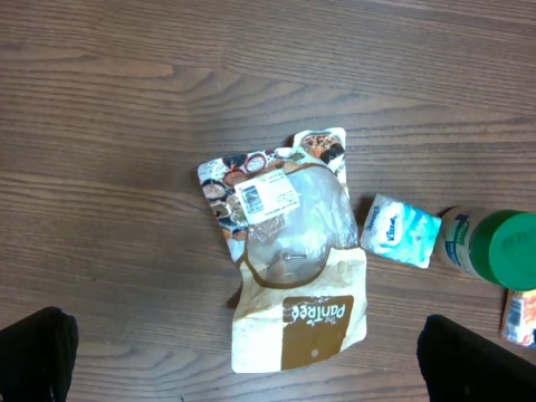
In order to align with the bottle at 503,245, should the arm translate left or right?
Going by the photo, right.

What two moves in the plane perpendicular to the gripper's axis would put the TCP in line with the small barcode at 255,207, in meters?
It's 0.009 meters to the right and 0.071 meters down in the gripper's frame.

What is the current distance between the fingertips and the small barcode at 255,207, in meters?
It's 0.222 meters.

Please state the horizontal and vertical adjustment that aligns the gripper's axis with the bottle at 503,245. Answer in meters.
The sideways and vertical offset from the gripper's axis to the bottle at 503,245 is 0.211 meters to the right and 0.089 meters down.

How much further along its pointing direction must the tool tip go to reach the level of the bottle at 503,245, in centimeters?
Roughly 17.8 centimeters ahead of the tips.

